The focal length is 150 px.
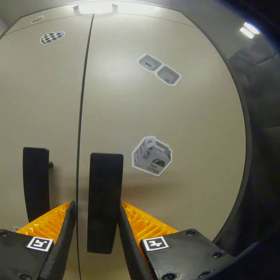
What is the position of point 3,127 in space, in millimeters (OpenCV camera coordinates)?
(-180, -22, 124)

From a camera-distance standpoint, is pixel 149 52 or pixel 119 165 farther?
pixel 149 52

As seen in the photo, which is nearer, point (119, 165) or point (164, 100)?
point (119, 165)

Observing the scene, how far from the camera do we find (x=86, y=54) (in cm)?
15.5

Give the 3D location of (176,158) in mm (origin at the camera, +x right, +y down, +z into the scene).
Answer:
(44, 23, 160)

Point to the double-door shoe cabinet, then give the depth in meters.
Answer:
[122,112], 0.154 meters

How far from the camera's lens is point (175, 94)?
16.8 cm

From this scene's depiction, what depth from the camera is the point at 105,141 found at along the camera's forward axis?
5.74 inches

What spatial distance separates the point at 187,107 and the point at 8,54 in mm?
336

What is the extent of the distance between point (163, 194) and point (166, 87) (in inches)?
5.69

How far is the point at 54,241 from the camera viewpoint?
56 millimetres

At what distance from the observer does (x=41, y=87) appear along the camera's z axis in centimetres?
13.9

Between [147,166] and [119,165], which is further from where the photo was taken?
[147,166]

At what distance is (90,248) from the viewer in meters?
0.096

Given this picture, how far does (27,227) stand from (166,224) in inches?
6.03

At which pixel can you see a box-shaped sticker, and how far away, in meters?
(152,155), 0.154 meters

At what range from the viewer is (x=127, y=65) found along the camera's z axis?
16.2cm

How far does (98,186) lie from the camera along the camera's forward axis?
10.3cm

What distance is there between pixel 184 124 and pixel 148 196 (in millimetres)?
102
